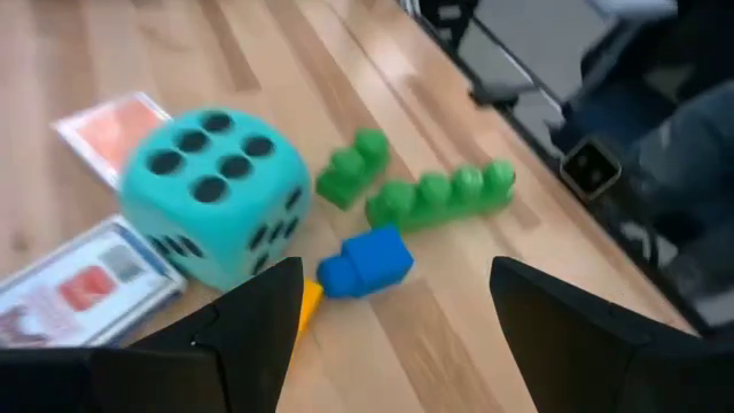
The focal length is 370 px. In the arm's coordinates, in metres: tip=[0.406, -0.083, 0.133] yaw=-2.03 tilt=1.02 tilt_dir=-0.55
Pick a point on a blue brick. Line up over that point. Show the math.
Blue brick: at (373, 263)
Spot straight below the gripper: (352, 387)
Gap right in the picture: about 0.008 m
Gap up in the picture: about 0.067 m
Picture right, in the arm's axes = (cos(yaw), sin(yaw)) = (cos(-2.03), sin(-2.03)) = (-0.443, -0.896)
Picture up, in the arm's axes = (-sin(yaw), cos(yaw)) = (0.896, -0.443)
Move = gap right * picture right + gap up * picture up = 0.008 * (-0.443, -0.896) + 0.067 * (0.896, -0.443) = (0.056, -0.037) m
Goal = tip + move = (0.406, -0.083) + (0.056, -0.037) = (0.462, -0.120) m
Length of the move = sqrt(0.056^2 + (-0.037)^2) = 0.067 m
Lined up already (within 0.02 m)? 0.067 >= 0.02, so no
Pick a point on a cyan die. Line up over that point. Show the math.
Cyan die: at (215, 188)
Spot straight below the gripper: (352, 387)
Gap right in the picture: about -0.081 m
Gap up in the picture: about 0.071 m
Picture right, in the arm's axes = (cos(yaw), sin(yaw)) = (cos(-2.03), sin(-2.03)) = (-0.443, -0.896)
Picture up, in the arm's axes = (-sin(yaw), cos(yaw)) = (0.896, -0.443)
Move = gap right * picture right + gap up * picture up = -0.081 * (-0.443, -0.896) + 0.071 * (0.896, -0.443) = (0.099, 0.041) m
Goal = tip + move = (0.406, -0.083) + (0.099, 0.041) = (0.505, -0.042) m
Length of the move = sqrt(0.099^2 + 0.041^2) = 0.107 m
Lined up already (within 0.02 m)? 0.107 >= 0.02, so no
